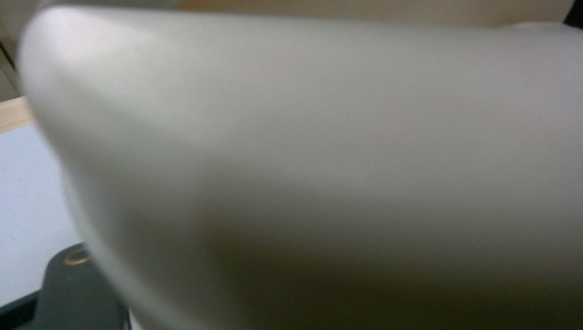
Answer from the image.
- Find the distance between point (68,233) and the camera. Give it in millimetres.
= 146
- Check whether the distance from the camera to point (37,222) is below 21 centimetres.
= yes
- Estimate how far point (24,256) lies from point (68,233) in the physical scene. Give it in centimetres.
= 1.8
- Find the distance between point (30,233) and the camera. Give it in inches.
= 5.7
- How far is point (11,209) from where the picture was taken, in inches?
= 6.1
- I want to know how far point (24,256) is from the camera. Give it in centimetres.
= 13.6
